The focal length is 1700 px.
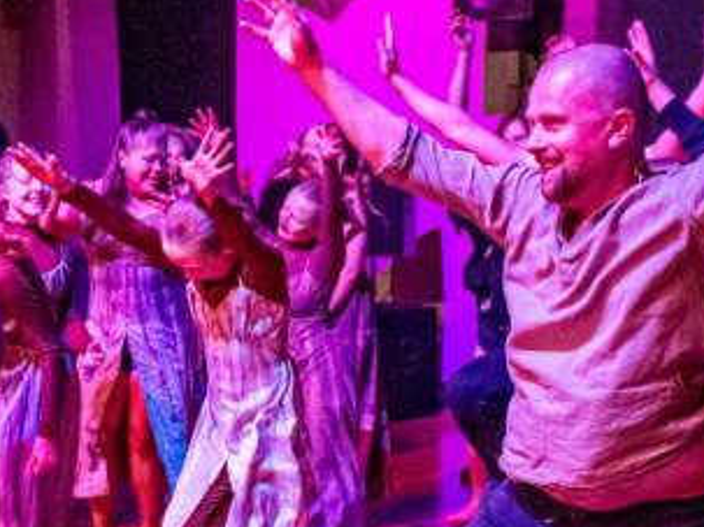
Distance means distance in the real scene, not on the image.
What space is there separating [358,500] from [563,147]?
321 cm

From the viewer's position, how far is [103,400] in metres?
6.73

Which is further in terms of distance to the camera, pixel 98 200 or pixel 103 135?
pixel 103 135

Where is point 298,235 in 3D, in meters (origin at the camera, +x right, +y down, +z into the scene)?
(-0.19, -0.10, 6.11)

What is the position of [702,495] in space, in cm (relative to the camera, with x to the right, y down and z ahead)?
(62, 41, 301)

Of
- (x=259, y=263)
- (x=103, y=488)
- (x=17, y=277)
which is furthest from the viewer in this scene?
(x=103, y=488)

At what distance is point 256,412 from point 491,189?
1.51 metres

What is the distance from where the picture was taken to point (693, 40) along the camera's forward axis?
428 inches

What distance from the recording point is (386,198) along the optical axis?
9408 mm

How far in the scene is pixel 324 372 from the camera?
20.6 ft

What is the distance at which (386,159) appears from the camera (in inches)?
125

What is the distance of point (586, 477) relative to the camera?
2965mm

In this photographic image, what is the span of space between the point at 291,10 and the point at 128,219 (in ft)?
5.36

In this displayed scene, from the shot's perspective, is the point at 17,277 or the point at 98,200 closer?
the point at 98,200

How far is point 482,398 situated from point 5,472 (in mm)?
1574

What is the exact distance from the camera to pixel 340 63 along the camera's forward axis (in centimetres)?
1030

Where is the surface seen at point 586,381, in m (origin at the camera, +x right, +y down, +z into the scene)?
(0.41, 0.21, 2.98)

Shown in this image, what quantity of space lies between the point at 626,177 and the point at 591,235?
17cm

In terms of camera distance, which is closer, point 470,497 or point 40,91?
point 470,497

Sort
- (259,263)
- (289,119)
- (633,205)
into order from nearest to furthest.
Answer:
(633,205) → (259,263) → (289,119)

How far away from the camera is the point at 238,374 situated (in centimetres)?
451

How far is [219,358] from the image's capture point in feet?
14.9

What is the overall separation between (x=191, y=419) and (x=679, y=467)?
3869 mm
